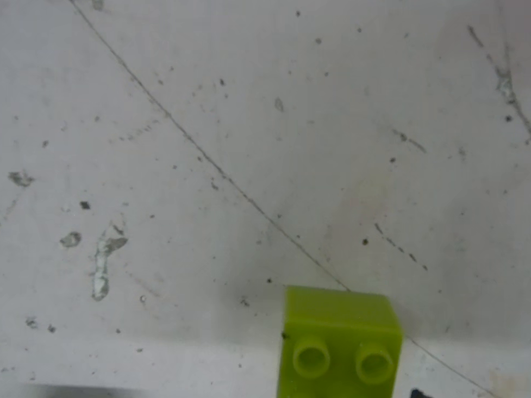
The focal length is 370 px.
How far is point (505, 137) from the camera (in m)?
0.103
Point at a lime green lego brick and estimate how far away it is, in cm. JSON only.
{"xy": [343, 331], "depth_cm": 9.4}
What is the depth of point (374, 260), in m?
0.112
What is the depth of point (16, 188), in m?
0.106
